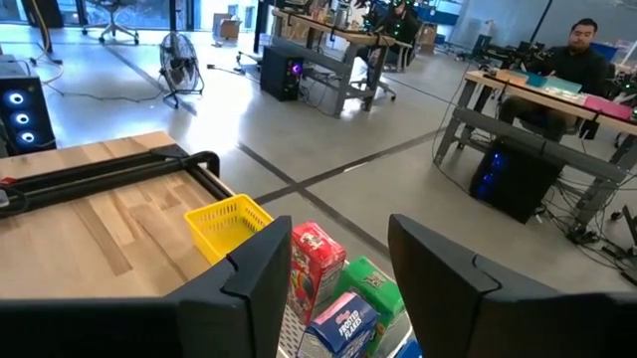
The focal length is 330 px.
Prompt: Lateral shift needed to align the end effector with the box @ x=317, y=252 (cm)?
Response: left 1.1

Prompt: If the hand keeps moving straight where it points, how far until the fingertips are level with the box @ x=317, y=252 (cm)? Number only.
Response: 23.0

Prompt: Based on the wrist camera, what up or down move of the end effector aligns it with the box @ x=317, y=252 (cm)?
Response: down 16.2

